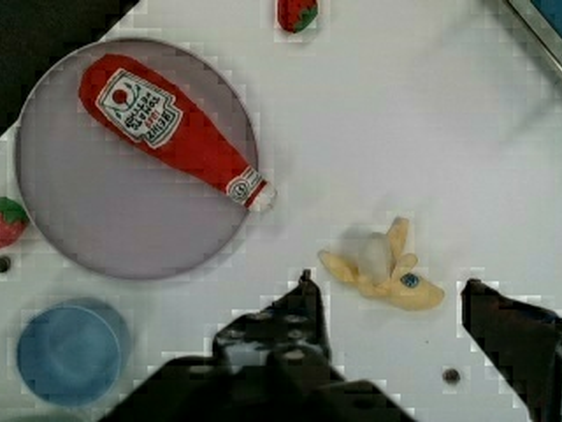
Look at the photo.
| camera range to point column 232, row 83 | 59.4cm |
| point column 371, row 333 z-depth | 59.1cm |
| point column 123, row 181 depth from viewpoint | 59.7cm |
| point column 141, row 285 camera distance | 59.7cm |
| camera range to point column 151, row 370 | 59.5cm |
